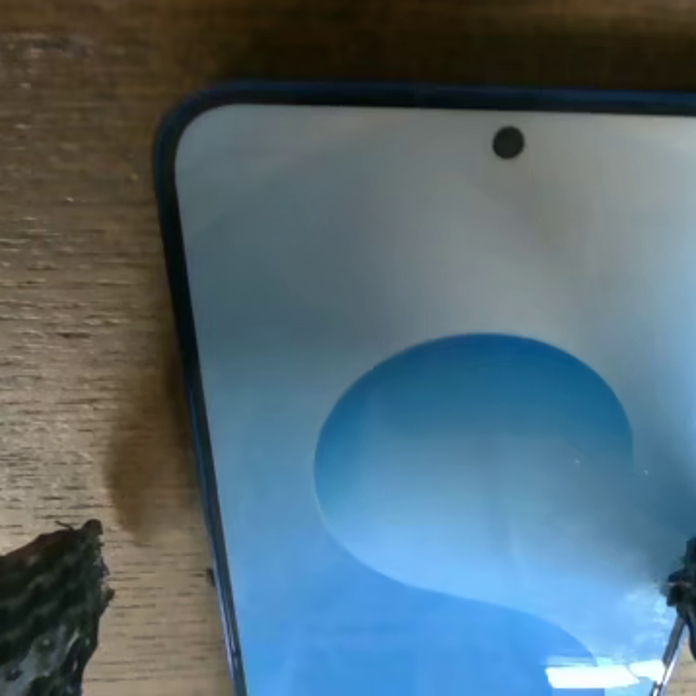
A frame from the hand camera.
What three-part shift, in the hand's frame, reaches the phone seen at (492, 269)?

Your fingertips get to the phone if you move the hand 1.1 cm to the right, 4.8 cm up and 0.0 cm forward.

